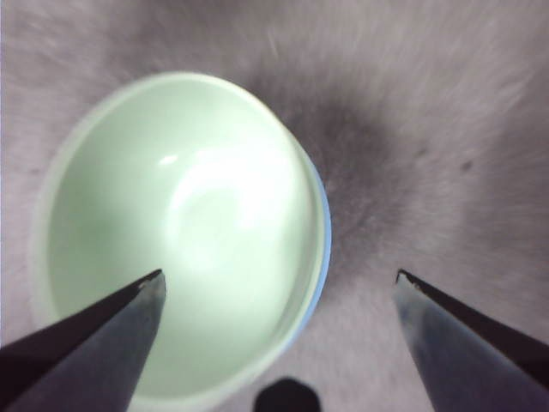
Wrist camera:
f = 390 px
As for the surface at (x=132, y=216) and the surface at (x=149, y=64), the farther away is the surface at (x=149, y=64).
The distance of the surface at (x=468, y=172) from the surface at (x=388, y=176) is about 1.7in.
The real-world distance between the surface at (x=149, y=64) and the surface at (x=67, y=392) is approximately 9.9in.
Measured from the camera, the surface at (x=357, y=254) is 8.8in away.
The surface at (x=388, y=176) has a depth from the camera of 8.8in.
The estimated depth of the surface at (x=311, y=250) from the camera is 7.0in.
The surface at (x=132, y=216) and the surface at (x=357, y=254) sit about 5.2in from each other.
